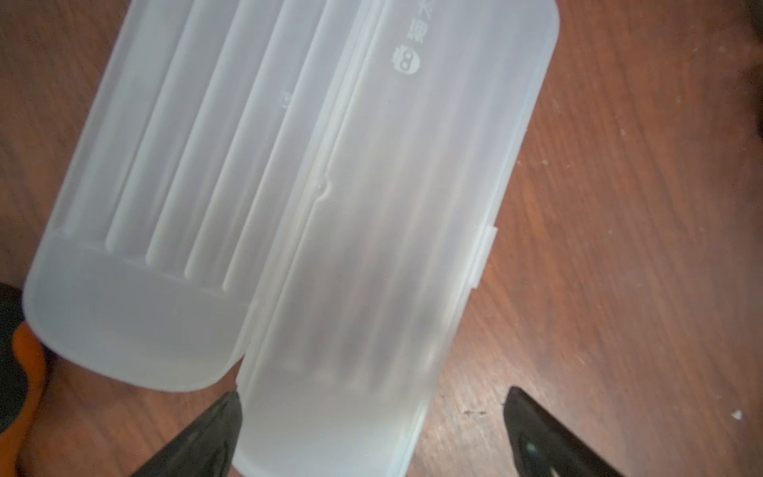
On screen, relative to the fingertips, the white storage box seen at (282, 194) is higher.
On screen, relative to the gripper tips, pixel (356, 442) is lower.
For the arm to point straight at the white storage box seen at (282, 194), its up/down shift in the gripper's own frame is 0.056 meters up.
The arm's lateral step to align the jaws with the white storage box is 0.039 meters to the left.
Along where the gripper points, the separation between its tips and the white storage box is 0.047 meters.
